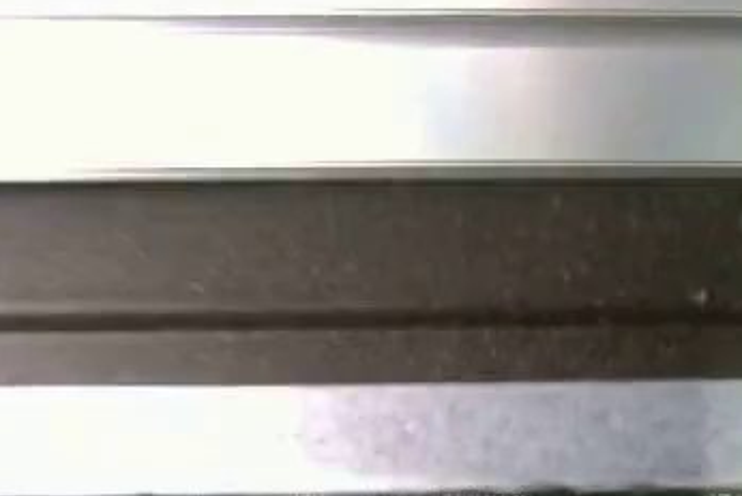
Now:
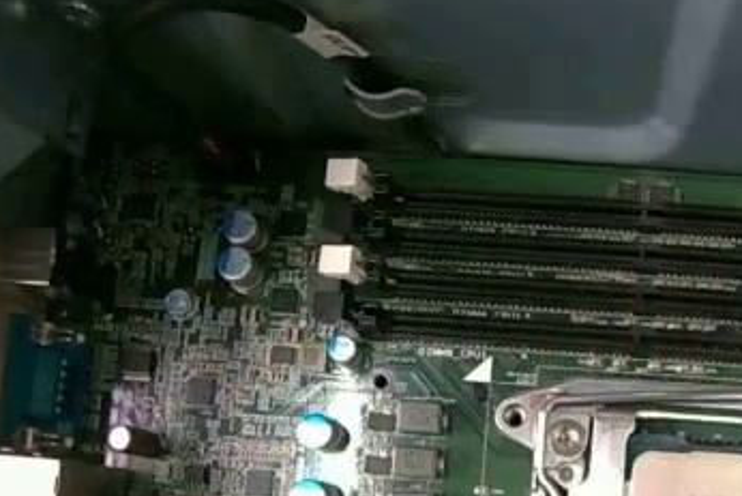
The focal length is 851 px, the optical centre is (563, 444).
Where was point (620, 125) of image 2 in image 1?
hidden
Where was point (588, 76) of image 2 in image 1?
hidden
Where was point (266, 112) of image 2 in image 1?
hidden
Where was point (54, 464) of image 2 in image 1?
out of view
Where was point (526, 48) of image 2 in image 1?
hidden
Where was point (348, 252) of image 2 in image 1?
out of view
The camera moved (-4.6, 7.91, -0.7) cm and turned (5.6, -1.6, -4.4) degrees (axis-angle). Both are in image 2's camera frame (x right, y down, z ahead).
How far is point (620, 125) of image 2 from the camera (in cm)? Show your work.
In image 1: hidden, so can't triangulate
Estimated depth ~ 19.7 cm
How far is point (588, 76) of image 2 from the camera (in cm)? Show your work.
In image 1: hidden, so can't triangulate
Estimated depth ~ 17.7 cm
